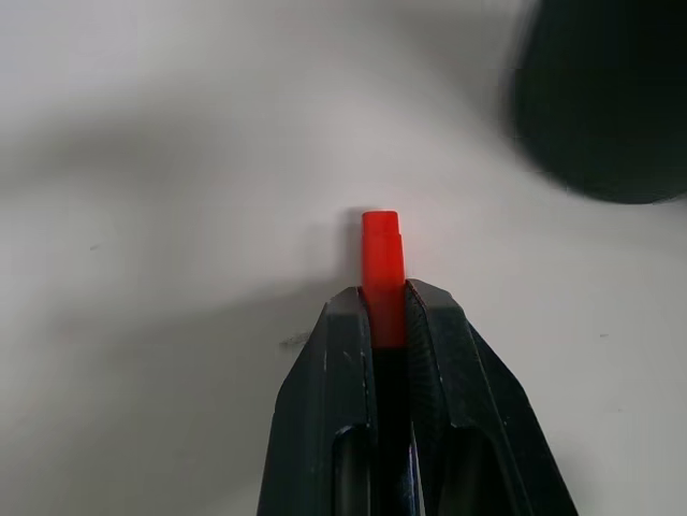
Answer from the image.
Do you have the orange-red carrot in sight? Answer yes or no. no
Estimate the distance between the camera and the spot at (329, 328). About 2.9 inches.
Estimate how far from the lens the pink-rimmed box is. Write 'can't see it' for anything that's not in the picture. can't see it
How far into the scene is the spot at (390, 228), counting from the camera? Roughly 4.0 inches from the viewpoint.
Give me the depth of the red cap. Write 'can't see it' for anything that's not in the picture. The camera is 3.8 inches from the red cap.
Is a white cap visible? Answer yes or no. no
